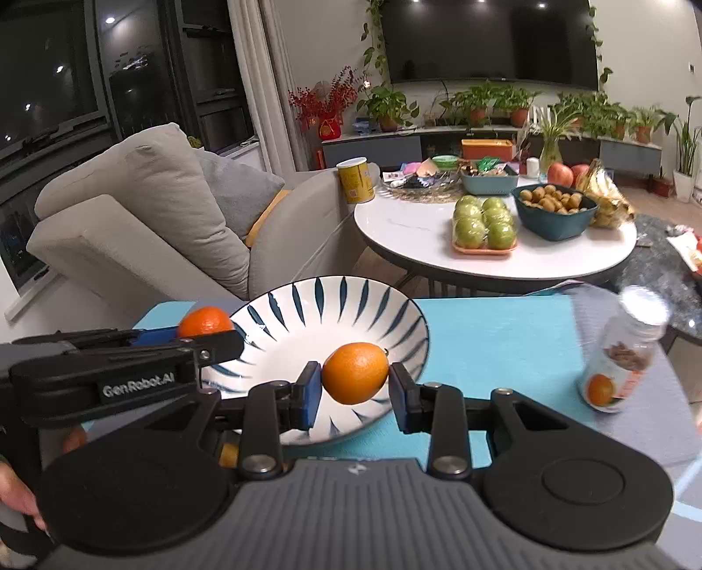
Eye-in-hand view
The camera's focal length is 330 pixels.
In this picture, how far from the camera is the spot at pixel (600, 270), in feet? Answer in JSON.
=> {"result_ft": 1.6}
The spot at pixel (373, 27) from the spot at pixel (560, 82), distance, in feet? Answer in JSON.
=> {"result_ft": 4.7}
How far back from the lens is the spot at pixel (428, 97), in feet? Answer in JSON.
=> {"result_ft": 6.6}
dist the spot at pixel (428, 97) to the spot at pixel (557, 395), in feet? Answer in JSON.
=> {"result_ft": 7.7}
